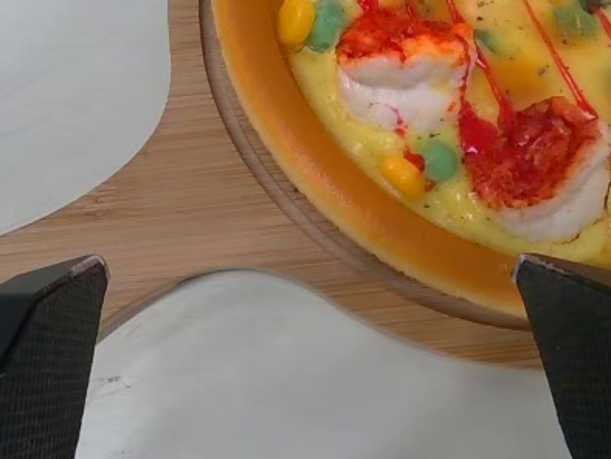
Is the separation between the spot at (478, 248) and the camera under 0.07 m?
no
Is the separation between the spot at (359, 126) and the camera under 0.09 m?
no
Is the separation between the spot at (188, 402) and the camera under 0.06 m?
no
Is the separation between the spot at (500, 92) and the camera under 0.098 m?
no
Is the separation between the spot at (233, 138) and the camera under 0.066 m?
no
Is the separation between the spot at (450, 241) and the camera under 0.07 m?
no
